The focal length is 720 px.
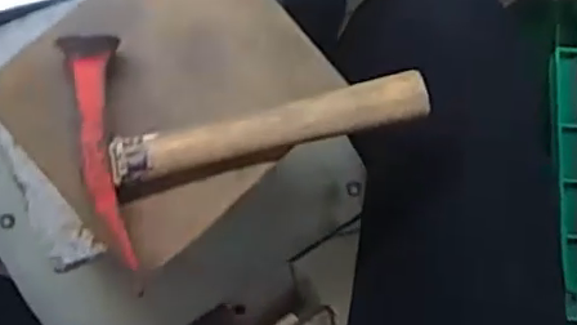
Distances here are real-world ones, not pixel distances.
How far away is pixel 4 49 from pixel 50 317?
0.232 meters

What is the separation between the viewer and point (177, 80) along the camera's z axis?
0.424 meters

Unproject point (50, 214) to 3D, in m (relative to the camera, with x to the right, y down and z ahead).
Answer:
(-0.139, 0.030, 0.419)

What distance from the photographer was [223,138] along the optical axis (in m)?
0.416

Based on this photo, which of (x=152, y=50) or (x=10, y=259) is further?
(x=10, y=259)

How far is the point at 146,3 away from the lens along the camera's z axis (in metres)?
0.425

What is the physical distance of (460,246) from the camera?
55.6cm

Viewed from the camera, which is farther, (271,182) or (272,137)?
(271,182)

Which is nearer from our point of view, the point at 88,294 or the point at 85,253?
the point at 85,253

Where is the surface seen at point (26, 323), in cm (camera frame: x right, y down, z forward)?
(-19.4, 11.8, 53.1)

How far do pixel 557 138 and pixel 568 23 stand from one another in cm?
11.4

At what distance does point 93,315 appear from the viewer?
570mm

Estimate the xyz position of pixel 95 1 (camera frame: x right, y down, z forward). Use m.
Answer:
(-0.114, -0.095, 0.419)

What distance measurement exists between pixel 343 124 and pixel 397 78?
47mm

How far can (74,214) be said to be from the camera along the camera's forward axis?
420 mm

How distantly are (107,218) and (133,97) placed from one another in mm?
72

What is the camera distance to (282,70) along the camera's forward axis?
444mm

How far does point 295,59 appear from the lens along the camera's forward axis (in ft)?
1.476

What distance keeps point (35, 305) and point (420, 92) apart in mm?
333

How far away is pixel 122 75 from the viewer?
0.419m

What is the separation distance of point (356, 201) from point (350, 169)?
0.026 metres
